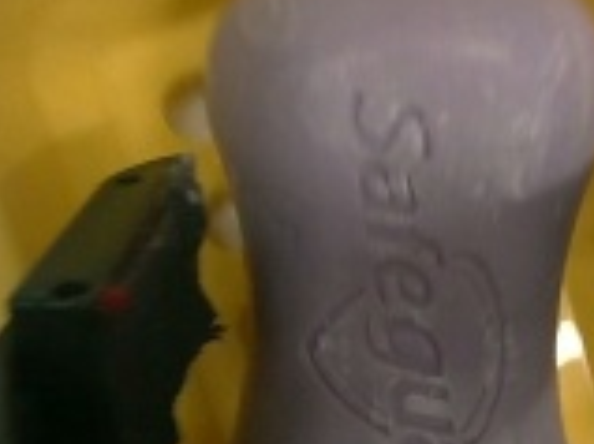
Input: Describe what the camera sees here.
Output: A purplish-grey bar of soap with lettering pressed into it fills much of the right side of the view. On the left is a dark part with a jagged edge and a small red mark, probably part of the gripper. Behind them is a yellow surface with a few pale spots, and the picture is rather blurry.
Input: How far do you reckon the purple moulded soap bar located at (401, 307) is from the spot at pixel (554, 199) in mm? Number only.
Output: 19
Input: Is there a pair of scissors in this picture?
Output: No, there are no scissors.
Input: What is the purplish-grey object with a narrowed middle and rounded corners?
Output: It is a bar of Safeguard soap.
